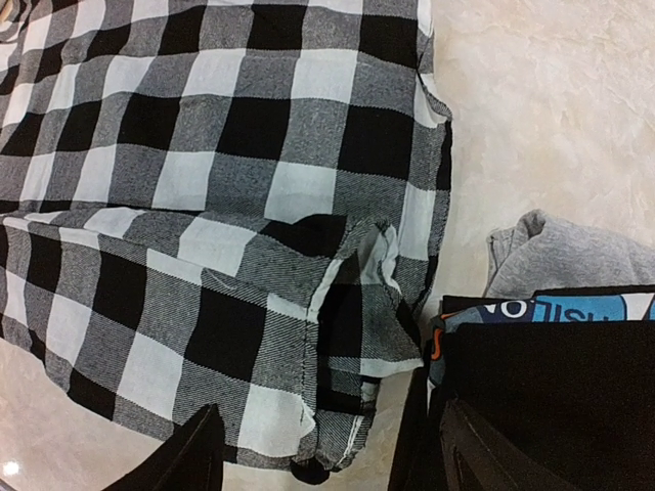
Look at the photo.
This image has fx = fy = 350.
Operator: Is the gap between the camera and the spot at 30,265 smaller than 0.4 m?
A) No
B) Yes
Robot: B)
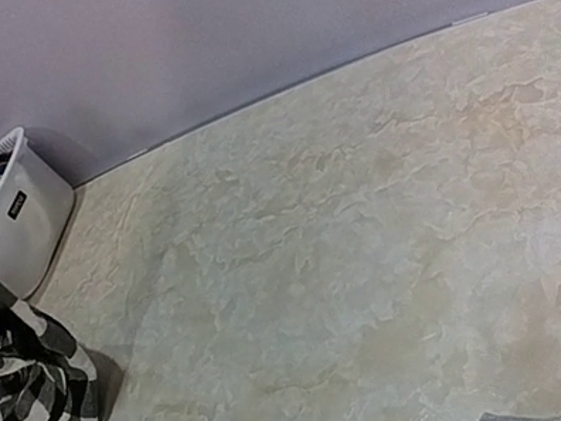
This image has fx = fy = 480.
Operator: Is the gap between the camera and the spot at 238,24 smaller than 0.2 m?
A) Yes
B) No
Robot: B)
